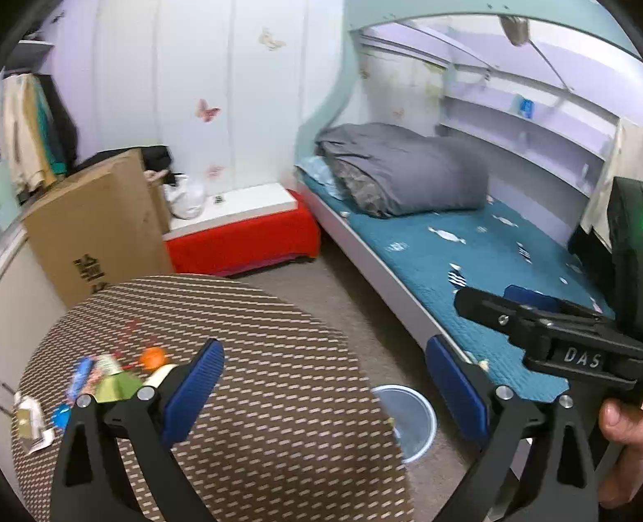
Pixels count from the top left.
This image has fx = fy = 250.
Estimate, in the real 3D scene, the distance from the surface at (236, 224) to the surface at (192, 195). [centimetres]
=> approx. 27.3 cm
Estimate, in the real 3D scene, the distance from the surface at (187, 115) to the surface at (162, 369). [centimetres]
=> approx. 129.1 cm
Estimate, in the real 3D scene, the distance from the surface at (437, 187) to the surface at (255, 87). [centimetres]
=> approx. 105.8 cm
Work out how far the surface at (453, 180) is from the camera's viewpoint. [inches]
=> approx. 42.2 in
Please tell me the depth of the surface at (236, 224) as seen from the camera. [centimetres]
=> approx. 116.1 cm
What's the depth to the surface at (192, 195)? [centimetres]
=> approx. 110.5 cm
